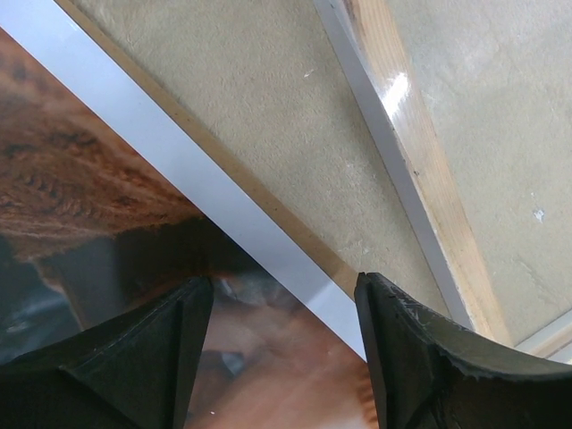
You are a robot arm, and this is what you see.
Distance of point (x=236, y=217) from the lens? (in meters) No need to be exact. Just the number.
0.15
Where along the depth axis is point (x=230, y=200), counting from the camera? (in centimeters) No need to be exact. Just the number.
14
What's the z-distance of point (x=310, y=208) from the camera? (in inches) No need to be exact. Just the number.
6
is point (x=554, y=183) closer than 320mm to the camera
Yes.
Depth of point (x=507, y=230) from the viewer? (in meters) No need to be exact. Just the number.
0.18
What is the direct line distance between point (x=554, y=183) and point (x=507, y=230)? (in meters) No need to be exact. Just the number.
0.03
